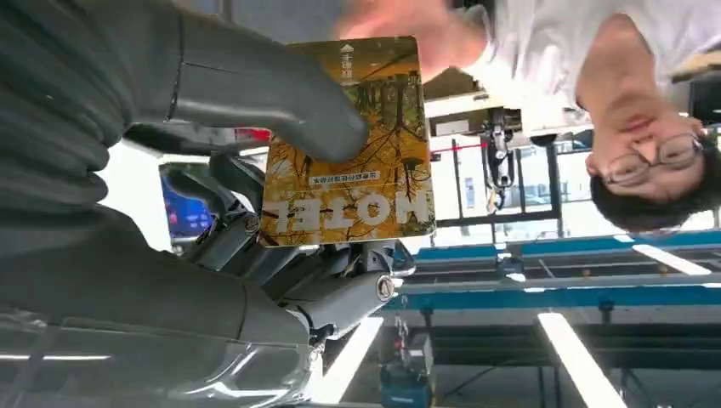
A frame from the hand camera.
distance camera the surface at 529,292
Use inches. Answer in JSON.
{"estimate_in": 159.3}
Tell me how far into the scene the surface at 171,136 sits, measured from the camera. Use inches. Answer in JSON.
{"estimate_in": 45.2}
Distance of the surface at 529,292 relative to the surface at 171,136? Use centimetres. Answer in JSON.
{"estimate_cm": 397.8}
